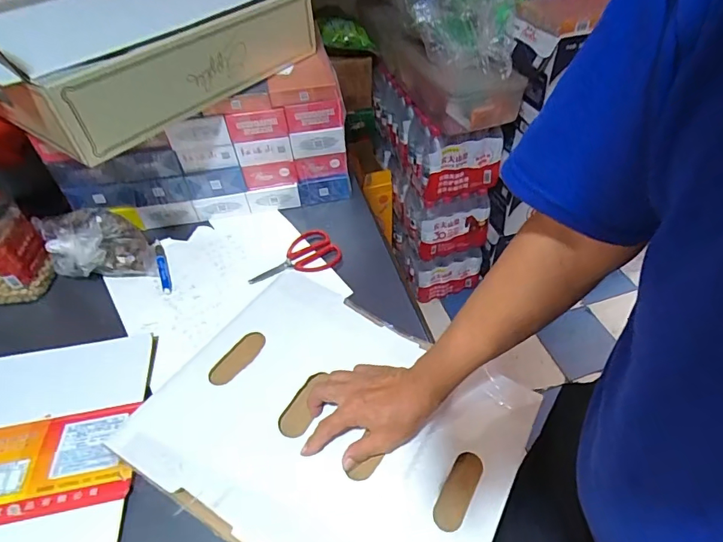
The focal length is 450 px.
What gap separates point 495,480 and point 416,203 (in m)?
1.037

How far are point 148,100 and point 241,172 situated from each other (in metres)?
0.189

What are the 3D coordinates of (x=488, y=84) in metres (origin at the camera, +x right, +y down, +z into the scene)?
(0.327, -0.476, 1.118)

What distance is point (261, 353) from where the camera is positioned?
23.16 inches

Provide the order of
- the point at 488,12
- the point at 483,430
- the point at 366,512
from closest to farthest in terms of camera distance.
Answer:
the point at 366,512 → the point at 483,430 → the point at 488,12

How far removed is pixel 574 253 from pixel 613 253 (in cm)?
3.2

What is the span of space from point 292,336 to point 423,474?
242mm

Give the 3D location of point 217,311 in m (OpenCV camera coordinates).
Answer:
(-0.208, 0.060, 0.680)

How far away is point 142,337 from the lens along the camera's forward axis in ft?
2.107

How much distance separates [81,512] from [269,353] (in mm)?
243

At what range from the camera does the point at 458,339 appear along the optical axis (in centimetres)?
43.8

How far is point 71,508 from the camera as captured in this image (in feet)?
1.625

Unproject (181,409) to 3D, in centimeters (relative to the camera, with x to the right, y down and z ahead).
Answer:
(-19.9, 15.5, 52.2)

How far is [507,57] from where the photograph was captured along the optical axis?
3.648ft

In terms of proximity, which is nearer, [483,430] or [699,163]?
[699,163]

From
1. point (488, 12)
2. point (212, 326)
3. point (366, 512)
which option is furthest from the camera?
point (488, 12)

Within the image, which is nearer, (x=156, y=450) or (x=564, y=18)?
(x=156, y=450)

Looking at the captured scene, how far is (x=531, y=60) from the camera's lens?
3.564ft

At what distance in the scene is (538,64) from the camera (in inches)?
42.60

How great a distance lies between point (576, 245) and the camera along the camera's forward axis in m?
0.368

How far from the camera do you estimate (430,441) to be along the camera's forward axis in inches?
19.85

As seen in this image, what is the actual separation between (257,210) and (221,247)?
102mm

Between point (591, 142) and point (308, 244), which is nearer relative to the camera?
point (591, 142)
